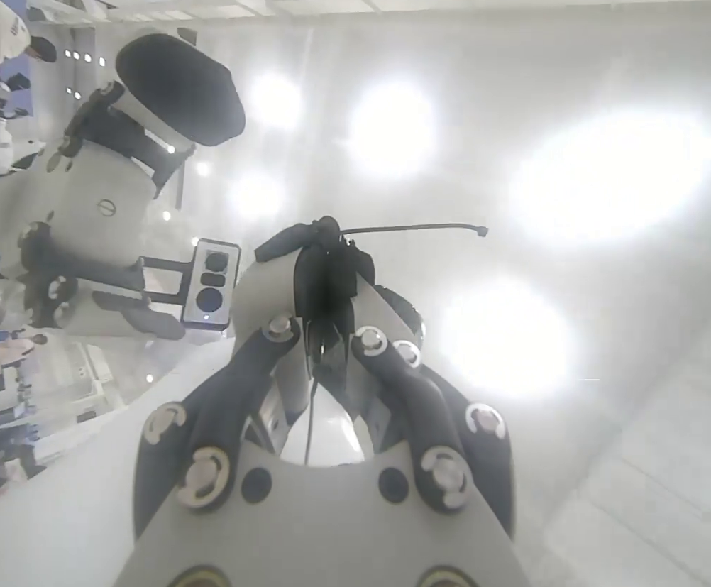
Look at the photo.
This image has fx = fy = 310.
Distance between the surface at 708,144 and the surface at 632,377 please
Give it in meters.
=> approximately 1.14 meters
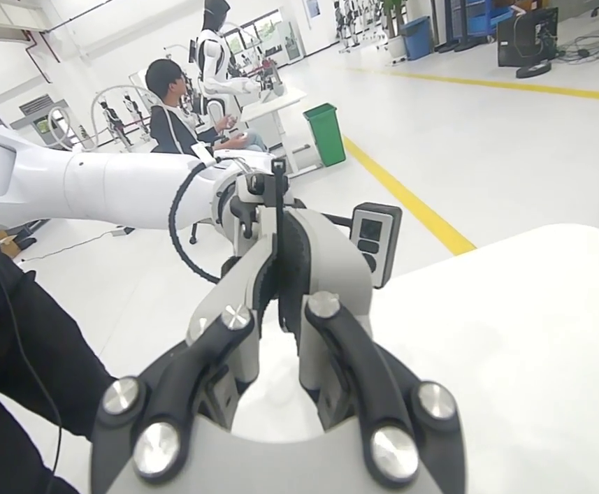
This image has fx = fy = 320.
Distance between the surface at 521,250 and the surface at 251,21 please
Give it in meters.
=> approximately 6.73 meters
